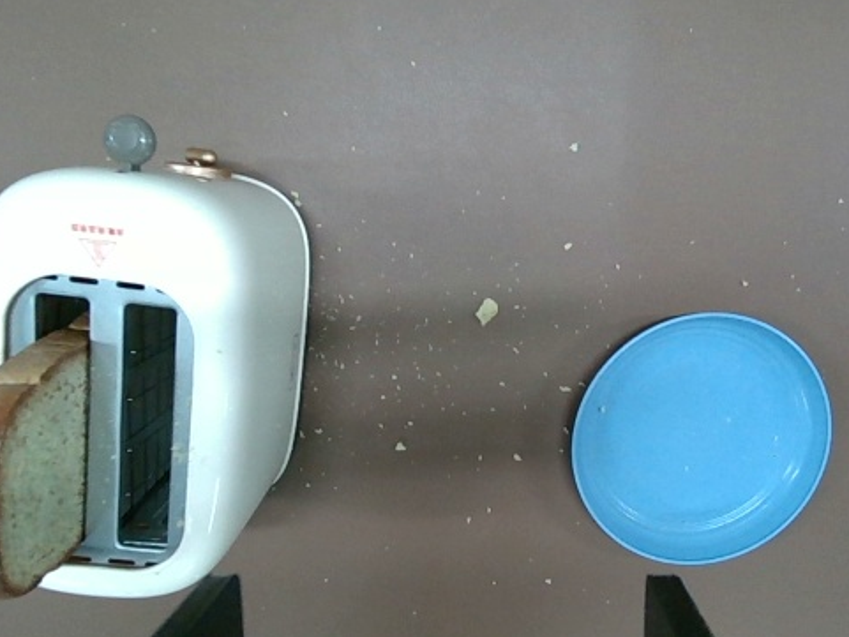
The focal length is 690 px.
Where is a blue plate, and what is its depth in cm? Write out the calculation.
Position in the image: (703, 438)
Edges: (607, 532), (795, 344)
Span in pixels = sqrt((795 - 607)^2 + (532 - 344)^2) = 266 px
Physical span: about 20.1 cm
Distance = focal length * physical span / span in pixels = 690 * 20.1 / 266 = 52.1 cm
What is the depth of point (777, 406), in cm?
52.8
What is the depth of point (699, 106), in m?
0.487
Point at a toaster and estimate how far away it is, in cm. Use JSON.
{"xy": [219, 272], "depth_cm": 32.9}
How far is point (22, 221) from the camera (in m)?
0.315
